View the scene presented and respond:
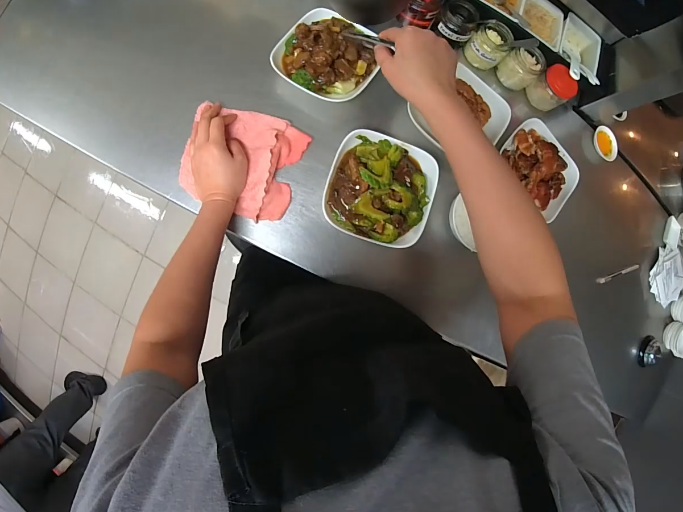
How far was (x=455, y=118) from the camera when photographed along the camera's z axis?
32.4 cm

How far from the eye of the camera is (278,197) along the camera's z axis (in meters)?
0.503

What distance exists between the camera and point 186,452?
171 millimetres

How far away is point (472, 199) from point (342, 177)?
0.203 meters

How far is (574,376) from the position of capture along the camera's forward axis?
8.62 inches

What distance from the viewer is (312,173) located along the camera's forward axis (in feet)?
1.675

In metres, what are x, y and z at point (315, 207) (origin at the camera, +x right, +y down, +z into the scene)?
(-0.039, -0.071, 0.511)

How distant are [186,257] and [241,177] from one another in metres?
0.150

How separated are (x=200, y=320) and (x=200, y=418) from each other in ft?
0.629

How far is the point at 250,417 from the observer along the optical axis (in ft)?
0.609

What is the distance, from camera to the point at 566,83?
0.446 meters

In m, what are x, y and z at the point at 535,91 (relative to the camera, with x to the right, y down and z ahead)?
(0.352, -0.299, 0.511)

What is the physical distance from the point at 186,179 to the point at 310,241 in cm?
20.9

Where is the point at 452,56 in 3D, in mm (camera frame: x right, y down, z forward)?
(126, -227, 335)

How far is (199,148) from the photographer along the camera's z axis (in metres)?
0.441

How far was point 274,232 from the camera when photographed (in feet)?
1.669
